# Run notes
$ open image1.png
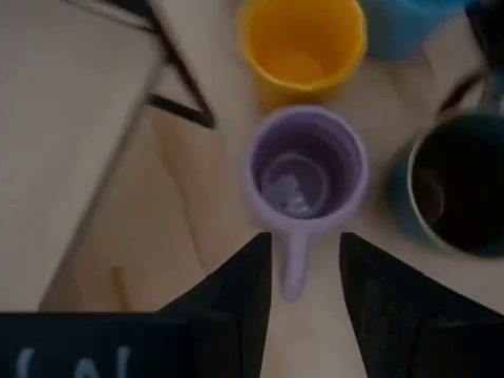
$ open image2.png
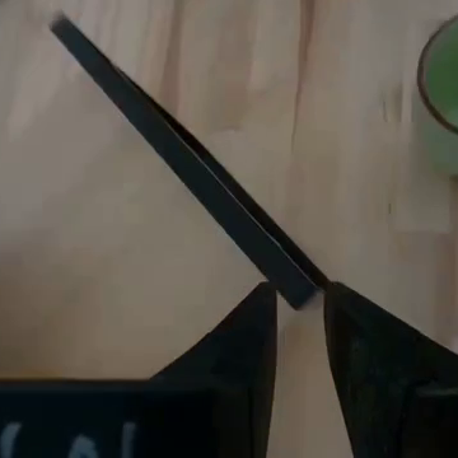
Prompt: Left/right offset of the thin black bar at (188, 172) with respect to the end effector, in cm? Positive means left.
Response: 4.7

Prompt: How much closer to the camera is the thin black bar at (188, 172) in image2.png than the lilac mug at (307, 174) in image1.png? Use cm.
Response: 10.8

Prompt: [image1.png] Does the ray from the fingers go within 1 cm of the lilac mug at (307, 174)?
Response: Nope

